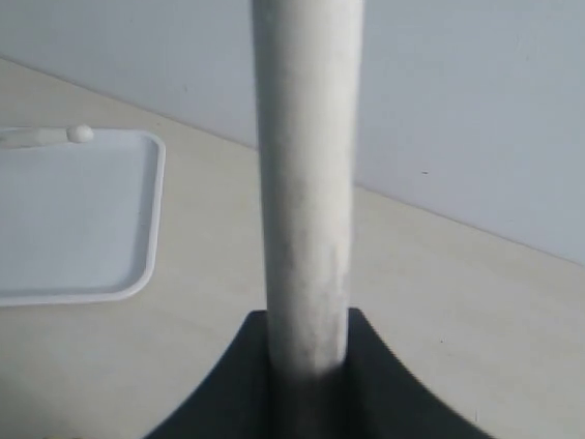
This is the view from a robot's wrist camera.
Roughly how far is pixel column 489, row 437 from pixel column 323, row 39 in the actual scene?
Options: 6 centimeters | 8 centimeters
6 centimeters
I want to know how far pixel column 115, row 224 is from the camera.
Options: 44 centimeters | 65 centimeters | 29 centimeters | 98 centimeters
44 centimeters
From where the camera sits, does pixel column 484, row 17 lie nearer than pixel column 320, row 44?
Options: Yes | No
No
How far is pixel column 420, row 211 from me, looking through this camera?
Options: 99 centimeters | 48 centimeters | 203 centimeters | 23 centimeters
48 centimeters
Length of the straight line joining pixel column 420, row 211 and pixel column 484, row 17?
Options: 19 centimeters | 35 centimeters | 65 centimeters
19 centimeters
